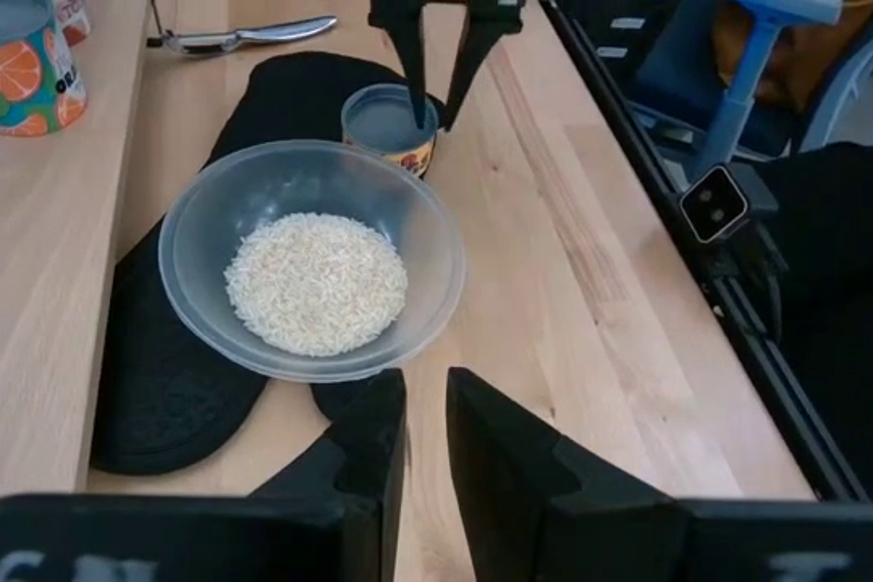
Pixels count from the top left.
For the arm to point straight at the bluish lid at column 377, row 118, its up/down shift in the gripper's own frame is 2 inches up.
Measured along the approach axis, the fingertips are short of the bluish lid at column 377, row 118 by 11 inches.
